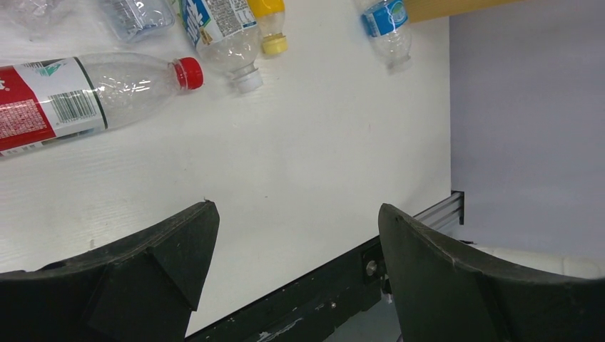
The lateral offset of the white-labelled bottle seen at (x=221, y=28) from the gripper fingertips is 82 millimeters to the left.
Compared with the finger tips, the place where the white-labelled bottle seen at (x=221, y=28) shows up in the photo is higher.
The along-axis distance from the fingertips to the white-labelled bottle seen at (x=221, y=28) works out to 223 millimeters.
